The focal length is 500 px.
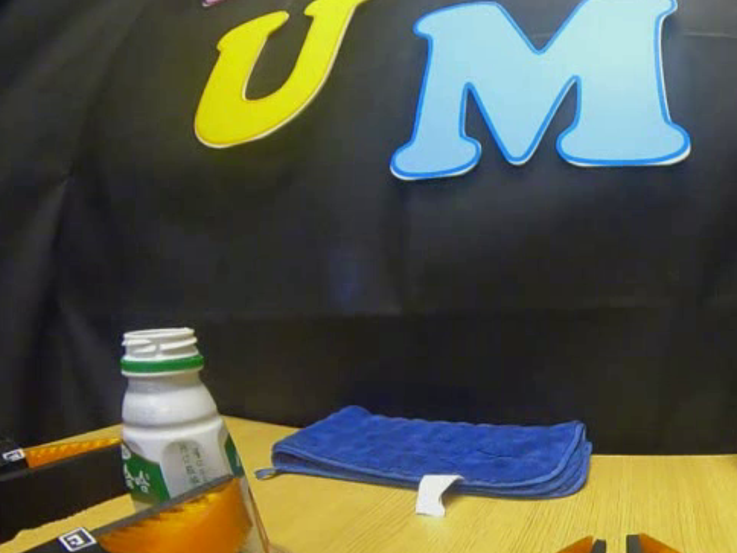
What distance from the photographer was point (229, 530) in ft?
0.57

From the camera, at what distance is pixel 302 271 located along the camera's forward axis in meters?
0.66

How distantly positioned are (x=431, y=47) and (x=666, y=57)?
30.4 centimetres

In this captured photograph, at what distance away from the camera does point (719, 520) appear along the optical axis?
0.869 ft

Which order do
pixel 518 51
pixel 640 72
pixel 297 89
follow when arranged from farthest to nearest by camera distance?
pixel 297 89 > pixel 518 51 > pixel 640 72

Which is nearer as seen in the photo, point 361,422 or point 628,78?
point 628,78

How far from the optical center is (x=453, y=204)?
0.56 meters

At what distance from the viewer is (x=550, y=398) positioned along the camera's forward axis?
0.52 m

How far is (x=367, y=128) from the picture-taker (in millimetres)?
617

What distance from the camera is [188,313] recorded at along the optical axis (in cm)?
75.0

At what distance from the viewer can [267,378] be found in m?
0.69

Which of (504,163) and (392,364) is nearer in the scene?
(504,163)

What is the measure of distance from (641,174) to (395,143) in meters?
0.30

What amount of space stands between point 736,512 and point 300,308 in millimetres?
576

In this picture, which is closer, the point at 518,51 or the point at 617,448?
the point at 617,448

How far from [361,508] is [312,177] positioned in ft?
1.49

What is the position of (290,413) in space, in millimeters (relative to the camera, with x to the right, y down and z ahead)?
(-128, 214, 686)

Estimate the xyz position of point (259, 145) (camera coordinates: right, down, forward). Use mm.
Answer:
(-179, -213, 691)

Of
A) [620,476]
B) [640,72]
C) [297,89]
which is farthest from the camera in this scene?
[297,89]

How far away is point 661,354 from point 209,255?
0.65 meters

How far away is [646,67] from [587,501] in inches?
21.94

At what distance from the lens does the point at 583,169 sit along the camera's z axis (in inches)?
19.31

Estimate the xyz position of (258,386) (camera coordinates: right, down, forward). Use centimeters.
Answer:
(-17.6, 17.0, 70.1)
